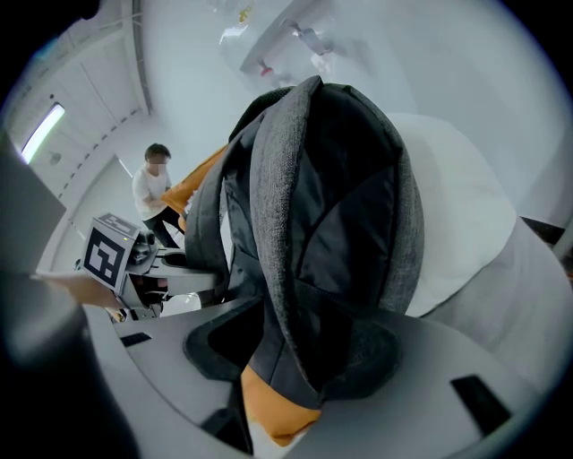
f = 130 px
- the surface at (198, 268) depth value: 17.1 cm
- depth to the surface at (209, 177): 15.2 cm
- shallower of the surface at (330, 239) and the surface at (285, 350): the surface at (330, 239)
- lens-to-surface at (405, 280) distance: 8.4 cm
- Euclidean the surface at (218, 280)–the surface at (330, 239): 16.5 cm
